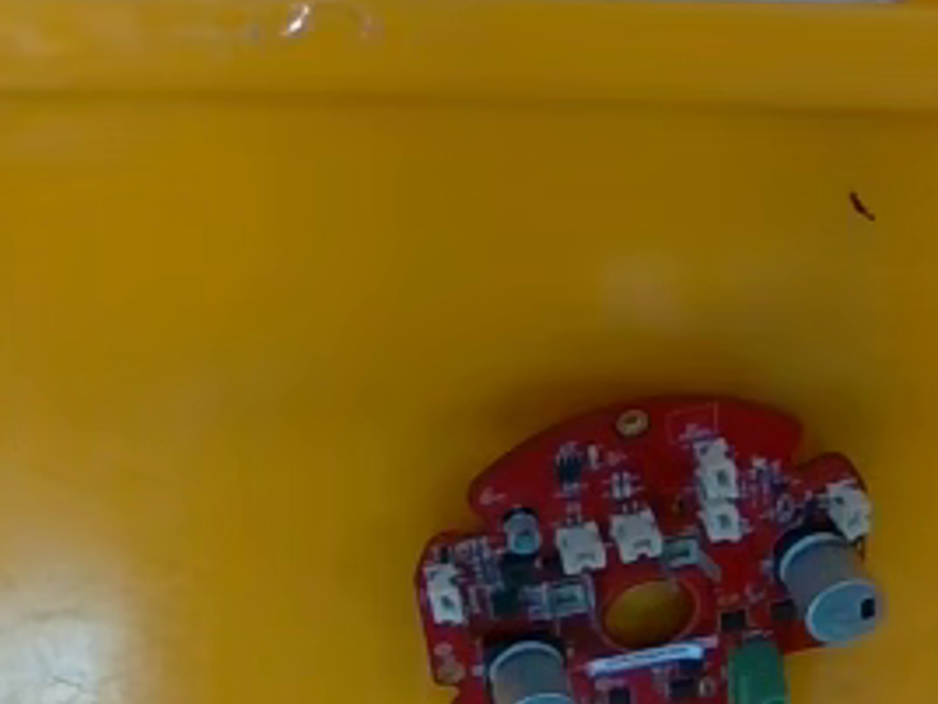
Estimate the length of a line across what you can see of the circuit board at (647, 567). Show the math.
True size ≈ 9.0 cm
Edges: (420, 613), (869, 523)
Size in the image = sqrt((869 - 420)^2 + (613 - 523)^2) = 458 px
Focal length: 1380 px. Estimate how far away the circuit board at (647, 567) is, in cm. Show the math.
Depth = focal length * true size / size in the image = 1380 * 9.0 / 458 = 27.1 cm
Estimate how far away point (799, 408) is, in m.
0.276
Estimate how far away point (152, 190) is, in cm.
25.1
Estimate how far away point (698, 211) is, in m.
0.260
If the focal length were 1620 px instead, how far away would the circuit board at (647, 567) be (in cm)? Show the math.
Depth = focal length * true size / size in the image = 1620 * 9.0 / 458 = 31.8 cm
